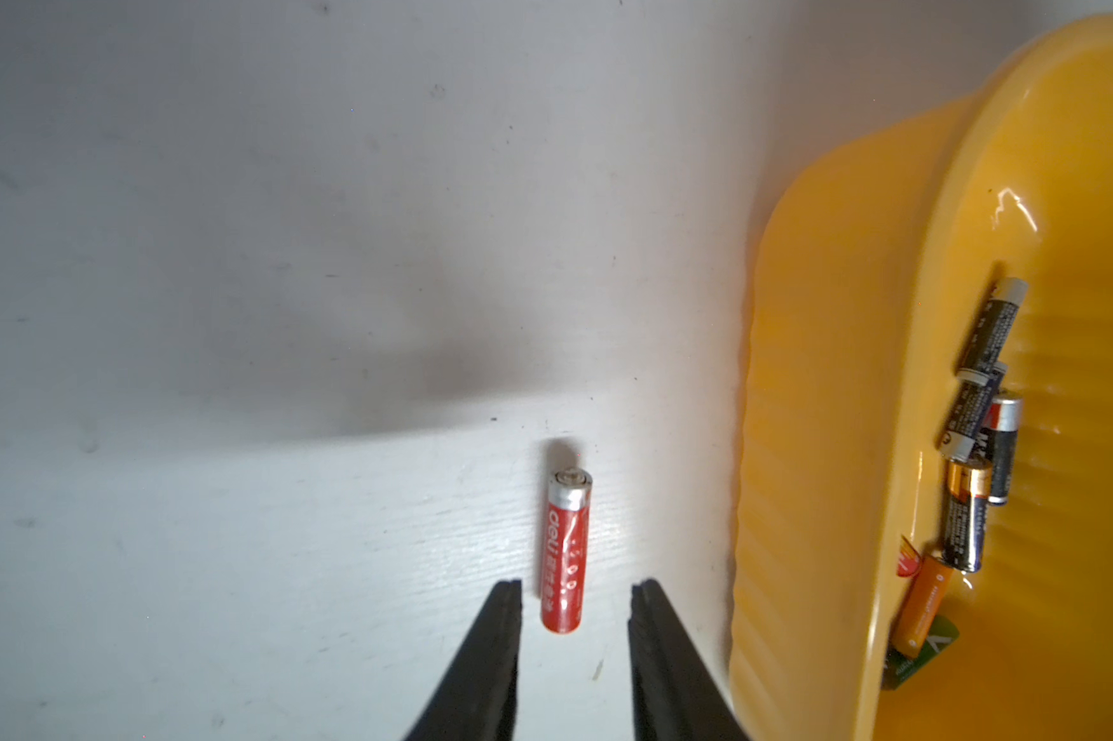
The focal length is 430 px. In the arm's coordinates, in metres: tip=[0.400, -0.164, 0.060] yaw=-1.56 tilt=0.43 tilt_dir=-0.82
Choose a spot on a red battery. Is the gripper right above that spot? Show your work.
Red battery: pixel (566, 554)
Where the gripper would land: (540, 511)
Offset right in the picture ≈ 0.007 m
Offset up in the picture ≈ -0.012 m
Picture right, in the arm's axes = (cos(yaw), sin(yaw)) = (cos(-1.56), sin(-1.56)) = (0.011, -1.000)
Picture up, in the arm's axes = (-sin(yaw), cos(yaw)) = (1.000, 0.011)
Move = offset right × picture right + offset up × picture up = 0.007 × (0.011, -1.000) + (-0.012) × (1.000, 0.011) = (-0.012, -0.007) m
Goal = tip + move = (0.400, -0.164) + (-0.012, -0.007) = (0.388, -0.171) m
Distance to move = √((-0.012)² + (-0.007)²) = 0.014 m
Lined up (within 0.02 m)? 0.014 < 0.02, so yes
